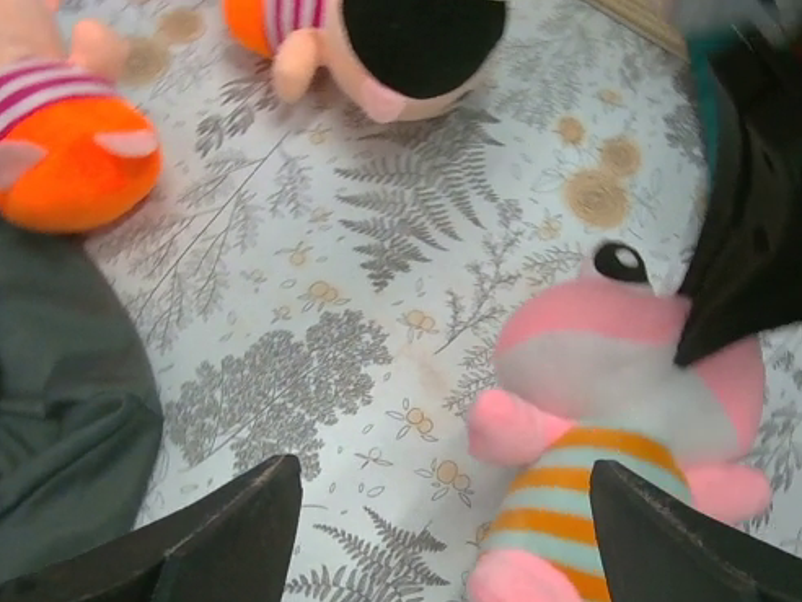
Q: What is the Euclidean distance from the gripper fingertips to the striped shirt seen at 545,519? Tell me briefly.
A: approx 10.1 cm
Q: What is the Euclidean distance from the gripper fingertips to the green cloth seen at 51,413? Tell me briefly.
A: approx 26.8 cm
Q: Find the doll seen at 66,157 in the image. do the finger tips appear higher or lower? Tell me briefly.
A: In the image, the finger tips appear lower than the doll seen at 66,157.
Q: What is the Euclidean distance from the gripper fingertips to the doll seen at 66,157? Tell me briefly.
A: approx 28.2 cm
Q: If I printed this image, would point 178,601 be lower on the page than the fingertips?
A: yes
